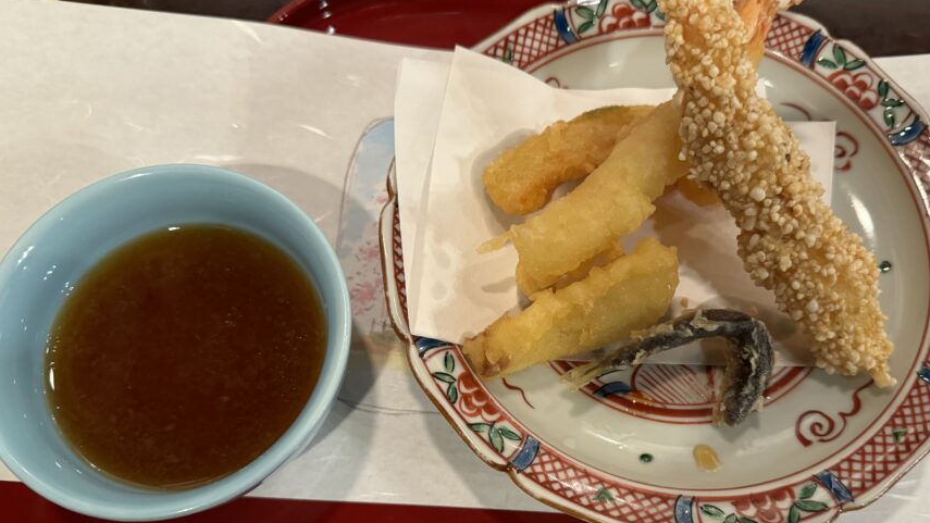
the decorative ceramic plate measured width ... 17 centimetres.
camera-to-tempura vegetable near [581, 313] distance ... 21 centimetres.
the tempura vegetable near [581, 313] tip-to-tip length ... 6 centimetres.
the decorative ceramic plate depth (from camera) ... 22 centimetres.
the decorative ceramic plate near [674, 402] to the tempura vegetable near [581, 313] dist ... 4 centimetres.
